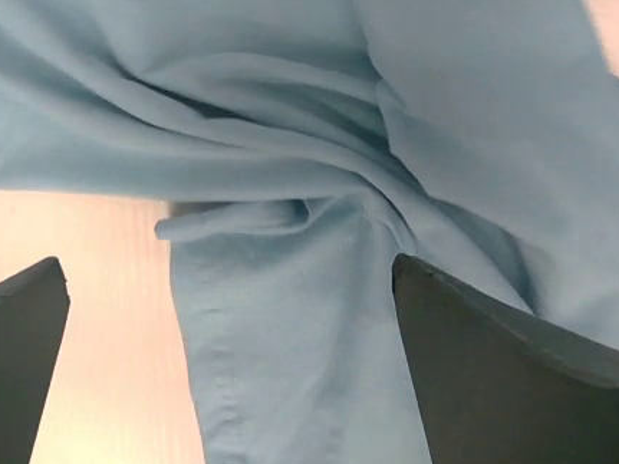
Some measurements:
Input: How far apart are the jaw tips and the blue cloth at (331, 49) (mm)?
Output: 110 mm
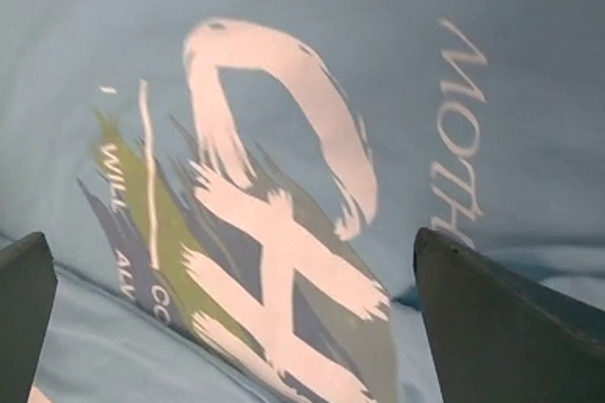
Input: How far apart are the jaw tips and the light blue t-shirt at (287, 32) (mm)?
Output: 111 mm
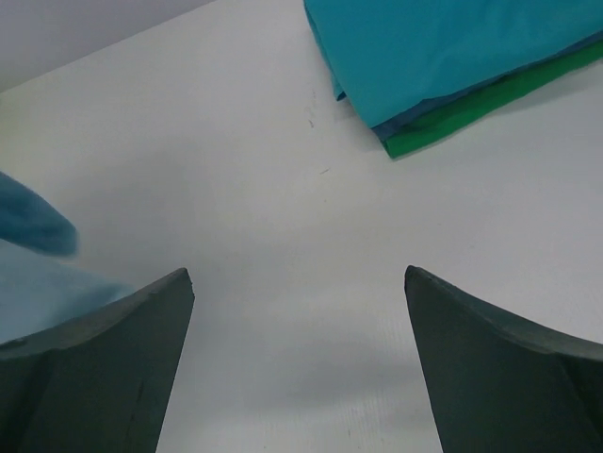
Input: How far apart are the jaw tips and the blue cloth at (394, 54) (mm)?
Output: 255 mm
